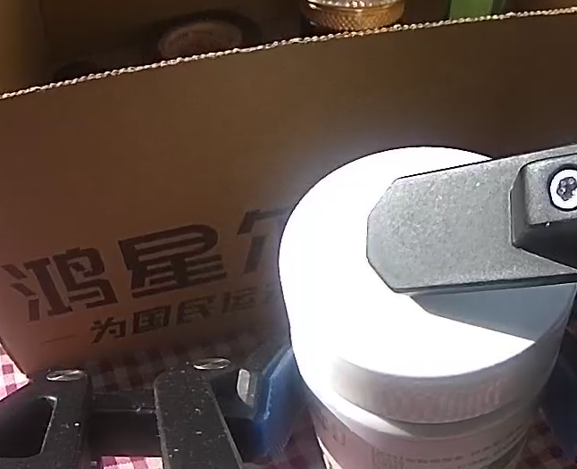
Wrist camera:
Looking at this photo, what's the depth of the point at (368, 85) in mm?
161
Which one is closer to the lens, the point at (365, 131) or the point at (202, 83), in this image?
point at (202, 83)
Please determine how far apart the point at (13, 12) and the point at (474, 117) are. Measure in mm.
202
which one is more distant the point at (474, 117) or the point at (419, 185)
point at (474, 117)
